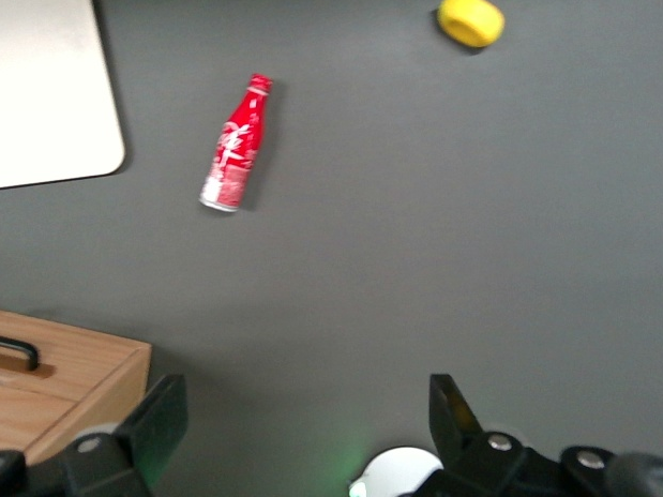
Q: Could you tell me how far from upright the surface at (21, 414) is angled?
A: 7 degrees.
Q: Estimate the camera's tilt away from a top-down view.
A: 13 degrees.
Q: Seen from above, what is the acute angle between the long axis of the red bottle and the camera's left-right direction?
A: 68 degrees.
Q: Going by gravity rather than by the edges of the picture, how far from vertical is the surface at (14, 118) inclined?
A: 90 degrees.
